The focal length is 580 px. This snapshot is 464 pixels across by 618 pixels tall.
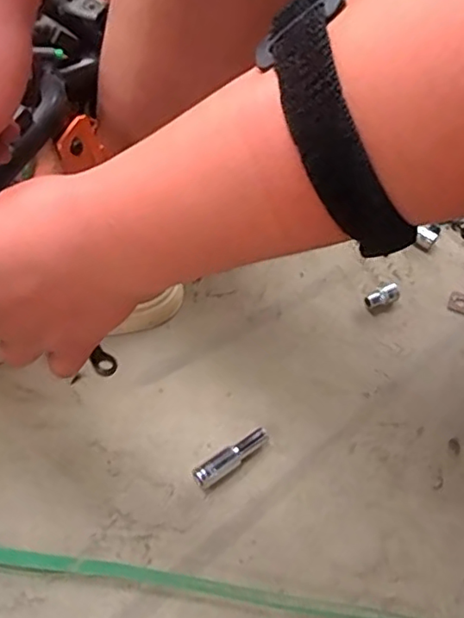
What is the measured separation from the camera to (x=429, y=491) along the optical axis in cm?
53.3

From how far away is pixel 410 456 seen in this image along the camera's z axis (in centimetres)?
55.5

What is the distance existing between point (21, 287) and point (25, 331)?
33mm

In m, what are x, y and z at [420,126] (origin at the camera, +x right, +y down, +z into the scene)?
(0.053, -0.051, 0.162)

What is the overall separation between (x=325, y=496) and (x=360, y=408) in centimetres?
10.3

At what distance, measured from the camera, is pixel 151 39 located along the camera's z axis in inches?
15.63

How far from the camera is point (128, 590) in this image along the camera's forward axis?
1.564 ft

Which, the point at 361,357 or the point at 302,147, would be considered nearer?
the point at 302,147

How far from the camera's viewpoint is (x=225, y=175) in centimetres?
20.0

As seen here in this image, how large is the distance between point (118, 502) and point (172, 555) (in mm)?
68

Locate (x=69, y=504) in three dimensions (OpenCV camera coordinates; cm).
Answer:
(-14.7, 17.7, 52.0)

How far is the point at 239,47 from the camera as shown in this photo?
1.287ft

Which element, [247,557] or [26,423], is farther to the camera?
[26,423]

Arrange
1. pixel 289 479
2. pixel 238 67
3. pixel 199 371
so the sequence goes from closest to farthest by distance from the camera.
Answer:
pixel 238 67, pixel 289 479, pixel 199 371

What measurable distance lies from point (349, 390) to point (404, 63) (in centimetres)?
47.6

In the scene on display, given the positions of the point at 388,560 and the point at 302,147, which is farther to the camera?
the point at 388,560

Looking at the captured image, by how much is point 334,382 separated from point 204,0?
0.38m

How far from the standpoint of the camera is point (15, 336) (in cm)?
30.2

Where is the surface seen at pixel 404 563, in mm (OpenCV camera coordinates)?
(149, 220, 494)

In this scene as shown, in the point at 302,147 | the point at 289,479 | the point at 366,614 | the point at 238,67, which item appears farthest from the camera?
the point at 289,479

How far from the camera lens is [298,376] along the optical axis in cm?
61.3

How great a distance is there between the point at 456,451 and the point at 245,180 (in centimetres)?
45.8

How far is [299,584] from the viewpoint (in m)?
0.48
